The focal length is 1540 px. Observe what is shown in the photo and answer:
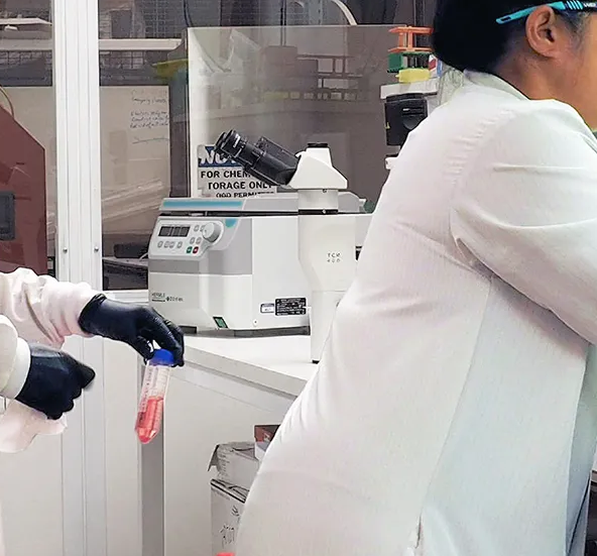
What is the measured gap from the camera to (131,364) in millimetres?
3968

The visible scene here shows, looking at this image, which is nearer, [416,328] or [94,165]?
[416,328]

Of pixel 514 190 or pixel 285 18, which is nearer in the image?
pixel 514 190

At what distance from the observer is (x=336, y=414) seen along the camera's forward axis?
159 cm

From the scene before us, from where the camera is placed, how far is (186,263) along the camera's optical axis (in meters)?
3.31

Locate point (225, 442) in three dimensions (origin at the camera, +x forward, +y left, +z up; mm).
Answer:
(3785, 179, -402)

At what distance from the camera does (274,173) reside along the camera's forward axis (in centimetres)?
310

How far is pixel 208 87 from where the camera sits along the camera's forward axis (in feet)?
13.0

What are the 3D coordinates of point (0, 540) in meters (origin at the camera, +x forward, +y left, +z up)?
(1.90, 0.37, -0.32)

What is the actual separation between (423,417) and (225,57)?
2.58 meters

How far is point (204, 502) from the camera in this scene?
3819mm

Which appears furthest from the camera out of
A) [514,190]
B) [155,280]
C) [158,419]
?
[155,280]

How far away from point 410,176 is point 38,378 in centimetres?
52

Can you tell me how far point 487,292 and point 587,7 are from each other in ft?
1.12

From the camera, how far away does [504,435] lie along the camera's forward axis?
151 centimetres

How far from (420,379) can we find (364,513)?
0.14 meters

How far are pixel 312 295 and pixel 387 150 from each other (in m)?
1.14

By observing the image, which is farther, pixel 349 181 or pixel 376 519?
pixel 349 181

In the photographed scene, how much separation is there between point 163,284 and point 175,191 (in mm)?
587

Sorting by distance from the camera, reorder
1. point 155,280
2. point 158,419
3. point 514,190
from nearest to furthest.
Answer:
point 514,190
point 158,419
point 155,280

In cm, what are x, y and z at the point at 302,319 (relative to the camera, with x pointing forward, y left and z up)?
(329, -1, -9)

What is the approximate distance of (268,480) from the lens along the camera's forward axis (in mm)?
1639

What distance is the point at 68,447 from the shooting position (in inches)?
154
